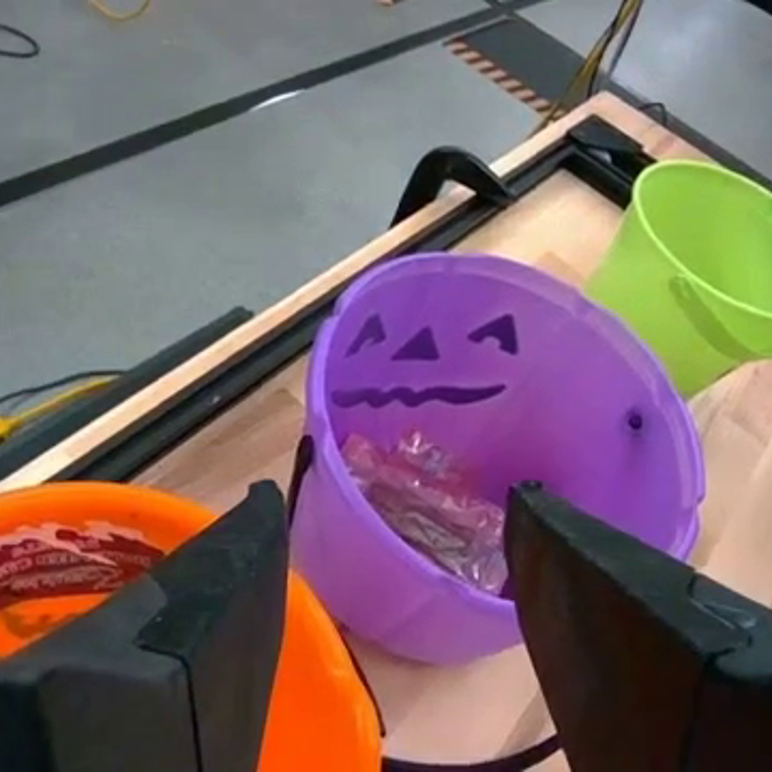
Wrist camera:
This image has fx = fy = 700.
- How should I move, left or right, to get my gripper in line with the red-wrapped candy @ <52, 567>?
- Left.
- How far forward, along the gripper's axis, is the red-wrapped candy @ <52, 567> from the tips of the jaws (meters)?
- 0.108 m.
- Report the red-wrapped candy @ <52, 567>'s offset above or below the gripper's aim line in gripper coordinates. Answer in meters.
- Down by 0.084 m.
